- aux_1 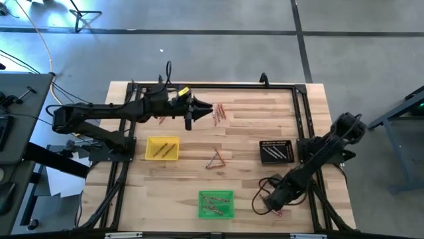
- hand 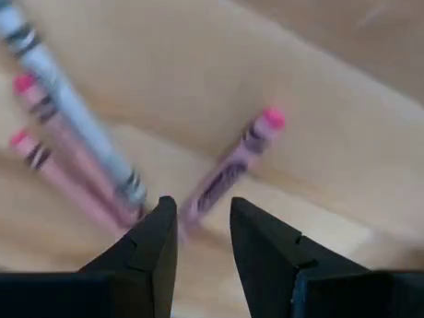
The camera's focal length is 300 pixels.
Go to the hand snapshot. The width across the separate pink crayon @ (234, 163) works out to 11 mm.
